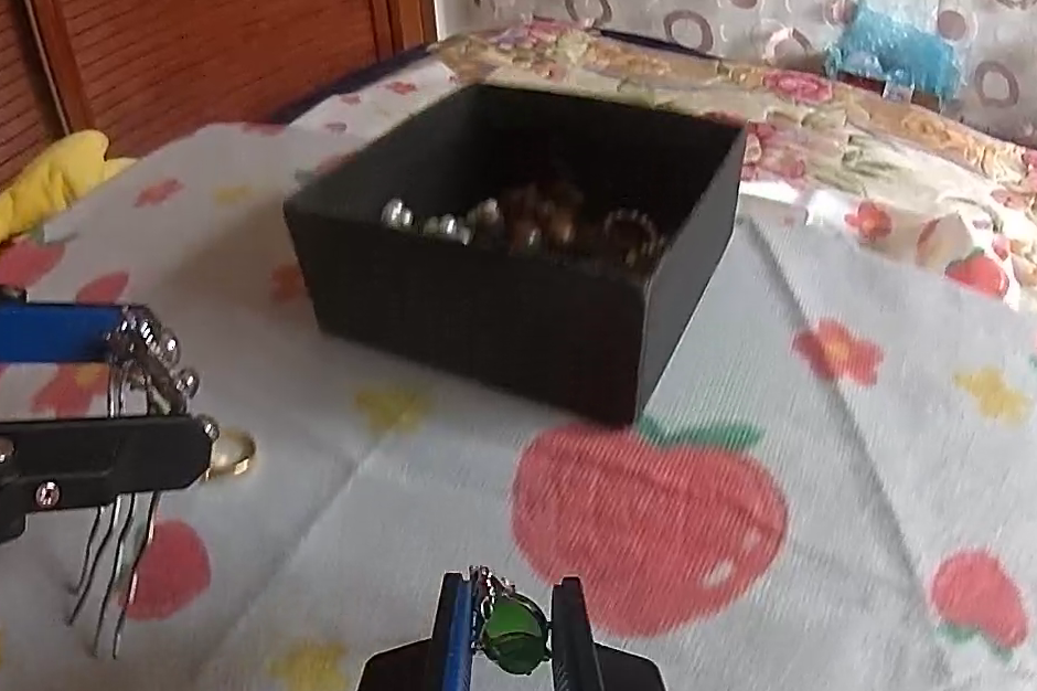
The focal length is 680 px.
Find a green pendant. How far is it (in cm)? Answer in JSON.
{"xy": [512, 635], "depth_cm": 11.5}
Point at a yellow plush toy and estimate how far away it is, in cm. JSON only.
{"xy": [71, 167], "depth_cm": 51.9}
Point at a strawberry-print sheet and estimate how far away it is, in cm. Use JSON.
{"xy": [898, 516], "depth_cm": 17.8}
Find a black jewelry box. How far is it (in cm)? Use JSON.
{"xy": [567, 331], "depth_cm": 18.8}
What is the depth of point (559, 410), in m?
0.214
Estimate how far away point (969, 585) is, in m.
0.159
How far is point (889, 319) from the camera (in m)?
0.238
